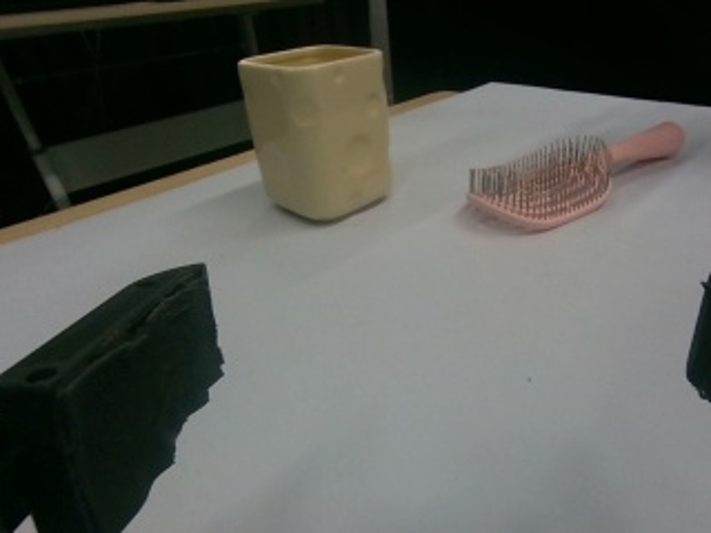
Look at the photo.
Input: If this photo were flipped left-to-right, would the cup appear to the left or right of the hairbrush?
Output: right
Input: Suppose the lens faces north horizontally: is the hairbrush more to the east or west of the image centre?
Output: east
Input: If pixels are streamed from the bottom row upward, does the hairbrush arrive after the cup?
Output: no
